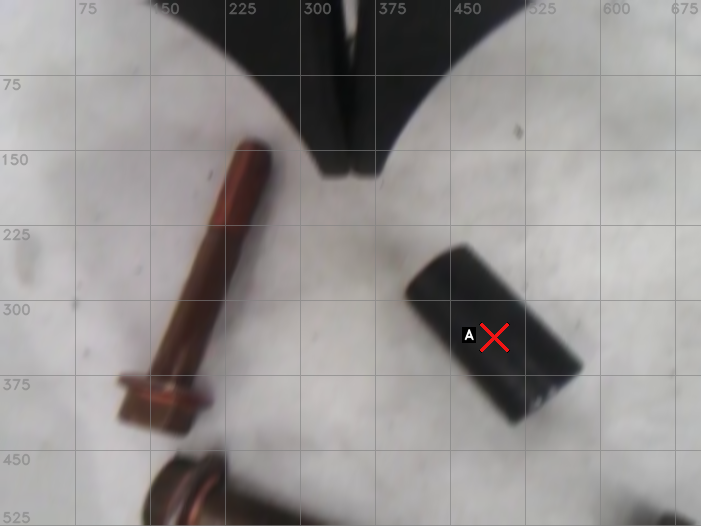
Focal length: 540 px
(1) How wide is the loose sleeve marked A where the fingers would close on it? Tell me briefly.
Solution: 18 mm or so.
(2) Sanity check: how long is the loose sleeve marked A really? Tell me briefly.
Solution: 36 mm, roughly.
